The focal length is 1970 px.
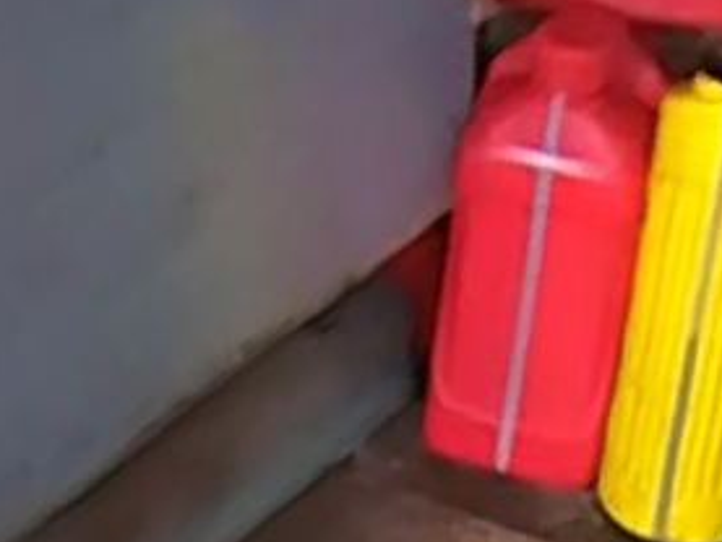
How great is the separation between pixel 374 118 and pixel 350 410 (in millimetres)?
239

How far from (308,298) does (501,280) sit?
0.572 feet

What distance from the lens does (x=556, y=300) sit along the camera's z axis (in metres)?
1.140

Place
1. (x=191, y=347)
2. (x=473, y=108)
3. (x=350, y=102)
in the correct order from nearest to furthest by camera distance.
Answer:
(x=191, y=347), (x=350, y=102), (x=473, y=108)

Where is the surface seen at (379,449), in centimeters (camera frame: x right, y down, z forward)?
(1.1, 11.1, 123.6)

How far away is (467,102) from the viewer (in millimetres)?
1157

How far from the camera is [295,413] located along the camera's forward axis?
119.0 centimetres

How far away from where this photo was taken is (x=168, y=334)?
887mm

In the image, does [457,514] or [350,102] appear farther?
[457,514]

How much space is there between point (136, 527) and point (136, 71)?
1.075 feet

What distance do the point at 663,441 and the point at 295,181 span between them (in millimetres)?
285

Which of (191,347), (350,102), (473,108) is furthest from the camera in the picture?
(473,108)

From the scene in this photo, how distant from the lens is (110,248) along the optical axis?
2.729ft

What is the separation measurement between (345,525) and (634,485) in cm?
16.9

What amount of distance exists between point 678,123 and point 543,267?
0.121 meters

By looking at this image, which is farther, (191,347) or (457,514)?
(457,514)

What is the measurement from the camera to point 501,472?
3.915 feet

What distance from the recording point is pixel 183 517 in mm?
1110

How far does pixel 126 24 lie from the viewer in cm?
83.7

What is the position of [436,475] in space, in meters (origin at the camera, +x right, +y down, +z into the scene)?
(0.046, 0.125, 1.214)

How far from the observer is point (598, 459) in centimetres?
117.0

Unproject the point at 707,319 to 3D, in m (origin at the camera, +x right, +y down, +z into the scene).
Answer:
(0.187, 0.026, 1.086)
